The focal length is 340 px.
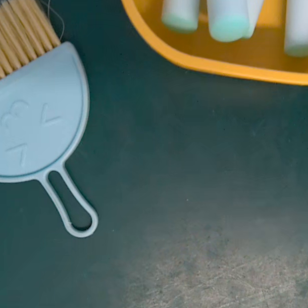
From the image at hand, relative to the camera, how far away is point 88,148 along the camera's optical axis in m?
0.28

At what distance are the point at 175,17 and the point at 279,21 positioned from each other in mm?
83

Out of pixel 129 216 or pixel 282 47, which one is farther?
pixel 129 216

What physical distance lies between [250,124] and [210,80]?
4.6 cm

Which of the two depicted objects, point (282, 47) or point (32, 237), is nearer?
point (282, 47)

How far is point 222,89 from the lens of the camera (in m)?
0.27

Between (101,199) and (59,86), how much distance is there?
0.09m

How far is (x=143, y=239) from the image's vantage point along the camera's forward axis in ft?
0.94

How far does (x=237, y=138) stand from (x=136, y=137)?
0.08 metres

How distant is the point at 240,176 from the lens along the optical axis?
0.28 meters

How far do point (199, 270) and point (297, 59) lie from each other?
7.05 inches

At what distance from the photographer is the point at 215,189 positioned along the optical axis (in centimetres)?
27.9

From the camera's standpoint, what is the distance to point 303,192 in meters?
0.28

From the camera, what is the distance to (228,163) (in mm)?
278

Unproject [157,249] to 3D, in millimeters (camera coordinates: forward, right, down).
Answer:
(285, 4, 77)

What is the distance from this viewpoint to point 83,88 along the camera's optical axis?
0.889 ft

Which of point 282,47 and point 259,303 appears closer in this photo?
point 282,47

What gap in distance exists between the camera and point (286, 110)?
0.27 metres

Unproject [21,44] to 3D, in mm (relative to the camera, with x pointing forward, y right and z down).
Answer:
(273, -90, -70)

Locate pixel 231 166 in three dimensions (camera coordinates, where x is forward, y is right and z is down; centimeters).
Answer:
(27.7, 6.6, 1.1)

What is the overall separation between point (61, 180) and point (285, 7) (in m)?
0.21
